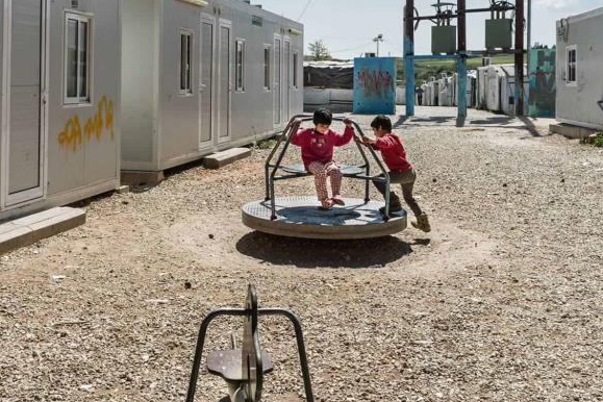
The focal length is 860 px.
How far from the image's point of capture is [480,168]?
14255 mm

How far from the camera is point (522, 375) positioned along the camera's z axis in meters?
4.69

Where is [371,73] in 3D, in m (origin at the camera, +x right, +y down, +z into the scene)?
(2.76, -5.05, 33.85)

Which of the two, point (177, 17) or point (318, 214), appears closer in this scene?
point (318, 214)

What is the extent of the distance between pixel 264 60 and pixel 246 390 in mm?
15034

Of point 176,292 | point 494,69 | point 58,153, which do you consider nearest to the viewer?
point 176,292

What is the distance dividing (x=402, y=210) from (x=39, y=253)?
3480 millimetres

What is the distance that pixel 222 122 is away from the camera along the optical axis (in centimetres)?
1490

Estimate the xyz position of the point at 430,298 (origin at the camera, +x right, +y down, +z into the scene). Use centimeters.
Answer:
(94, 71, 623)

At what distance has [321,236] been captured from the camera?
7.60m

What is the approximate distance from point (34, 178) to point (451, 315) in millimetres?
4697

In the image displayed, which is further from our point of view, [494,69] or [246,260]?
[494,69]

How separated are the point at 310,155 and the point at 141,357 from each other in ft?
13.0

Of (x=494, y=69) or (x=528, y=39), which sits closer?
(x=528, y=39)

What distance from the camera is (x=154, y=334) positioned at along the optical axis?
529 cm

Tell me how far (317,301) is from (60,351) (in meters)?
1.88

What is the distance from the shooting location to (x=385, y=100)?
111 feet

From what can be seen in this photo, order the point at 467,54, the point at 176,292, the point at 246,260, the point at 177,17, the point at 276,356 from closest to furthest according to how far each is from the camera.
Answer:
the point at 276,356 → the point at 176,292 → the point at 246,260 → the point at 177,17 → the point at 467,54

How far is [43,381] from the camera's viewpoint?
4.50 meters

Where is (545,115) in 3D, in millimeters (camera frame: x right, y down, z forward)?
(9020, -3181, 31590)

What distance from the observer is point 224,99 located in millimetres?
14938

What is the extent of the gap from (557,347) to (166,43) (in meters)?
8.13

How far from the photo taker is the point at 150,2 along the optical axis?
38.0 feet
